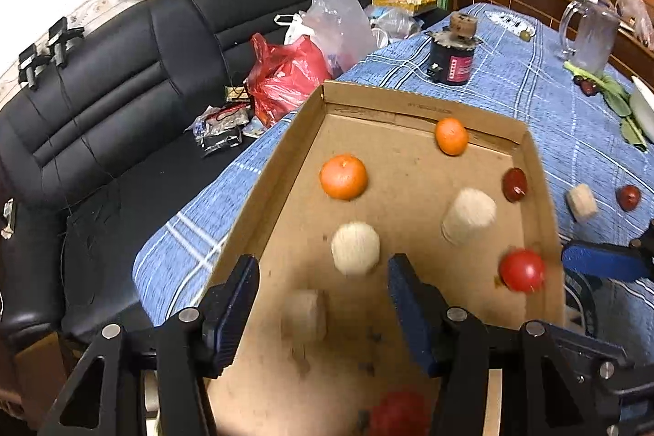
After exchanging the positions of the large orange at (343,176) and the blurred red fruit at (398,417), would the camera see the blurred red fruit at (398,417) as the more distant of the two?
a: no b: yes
b
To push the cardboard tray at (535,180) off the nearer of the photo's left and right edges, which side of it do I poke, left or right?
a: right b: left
b
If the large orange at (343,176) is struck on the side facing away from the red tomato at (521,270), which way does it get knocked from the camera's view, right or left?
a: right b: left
a
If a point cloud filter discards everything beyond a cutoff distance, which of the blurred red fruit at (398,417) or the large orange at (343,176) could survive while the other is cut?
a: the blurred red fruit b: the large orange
a
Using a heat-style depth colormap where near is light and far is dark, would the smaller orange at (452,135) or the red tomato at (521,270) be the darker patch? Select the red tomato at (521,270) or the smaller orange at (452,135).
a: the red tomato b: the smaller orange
b
